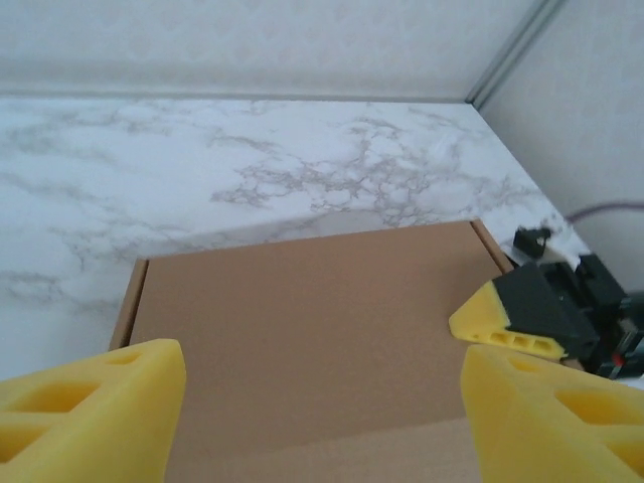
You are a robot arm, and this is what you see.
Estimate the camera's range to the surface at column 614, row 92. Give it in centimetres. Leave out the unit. 60.6
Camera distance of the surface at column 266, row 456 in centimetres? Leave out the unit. 20.7
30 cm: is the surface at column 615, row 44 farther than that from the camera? Yes.
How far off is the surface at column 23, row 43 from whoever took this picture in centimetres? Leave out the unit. 41.8
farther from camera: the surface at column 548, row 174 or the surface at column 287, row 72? surface at column 548, row 174
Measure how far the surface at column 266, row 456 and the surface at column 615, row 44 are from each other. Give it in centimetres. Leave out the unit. 74.4
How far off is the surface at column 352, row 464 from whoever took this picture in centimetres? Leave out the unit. 20.6
